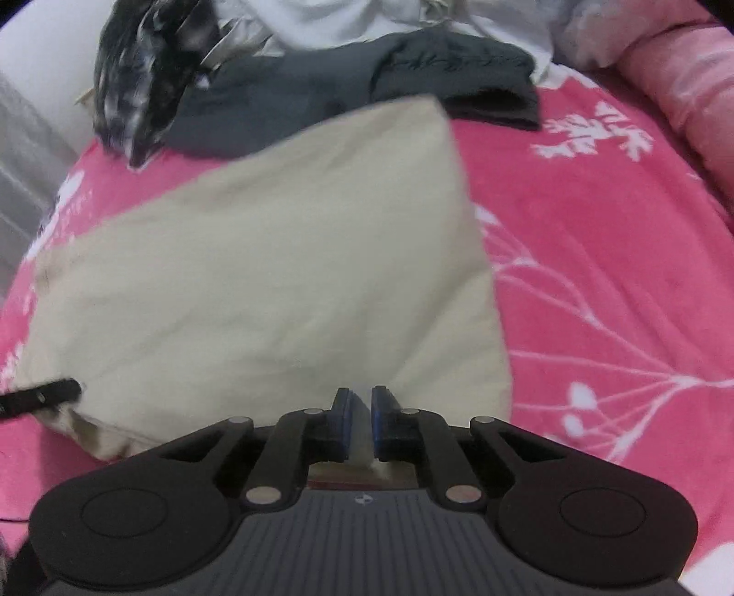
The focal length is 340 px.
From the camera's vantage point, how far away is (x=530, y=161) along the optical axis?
19.0 cm

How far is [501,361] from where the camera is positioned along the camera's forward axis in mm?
140

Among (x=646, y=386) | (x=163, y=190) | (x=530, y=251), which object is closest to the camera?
(x=646, y=386)

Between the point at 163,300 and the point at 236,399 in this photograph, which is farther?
the point at 163,300

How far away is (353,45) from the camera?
24.0cm

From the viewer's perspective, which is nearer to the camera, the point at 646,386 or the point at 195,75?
the point at 646,386

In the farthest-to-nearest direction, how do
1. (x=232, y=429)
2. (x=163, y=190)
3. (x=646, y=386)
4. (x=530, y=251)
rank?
(x=163, y=190), (x=530, y=251), (x=646, y=386), (x=232, y=429)

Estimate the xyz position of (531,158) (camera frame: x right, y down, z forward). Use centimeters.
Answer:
(10.8, -10.4, 19.1)

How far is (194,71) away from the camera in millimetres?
309

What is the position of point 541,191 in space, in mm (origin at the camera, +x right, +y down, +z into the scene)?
(104, -75, 178)

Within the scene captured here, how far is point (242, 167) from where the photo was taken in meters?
0.215

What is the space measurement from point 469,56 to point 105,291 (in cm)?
34.2

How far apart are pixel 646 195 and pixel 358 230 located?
191 mm

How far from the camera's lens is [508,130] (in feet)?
0.686

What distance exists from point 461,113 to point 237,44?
28.5 cm

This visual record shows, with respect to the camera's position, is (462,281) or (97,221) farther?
(97,221)

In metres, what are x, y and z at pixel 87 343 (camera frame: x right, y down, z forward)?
(-0.203, 0.020, 0.185)

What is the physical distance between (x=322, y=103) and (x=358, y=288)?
15.8cm

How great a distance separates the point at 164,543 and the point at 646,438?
0.183m

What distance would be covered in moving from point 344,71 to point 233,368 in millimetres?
226

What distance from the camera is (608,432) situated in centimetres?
12.1

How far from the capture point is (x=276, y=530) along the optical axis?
4.7cm

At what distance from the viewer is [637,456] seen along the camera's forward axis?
113 millimetres
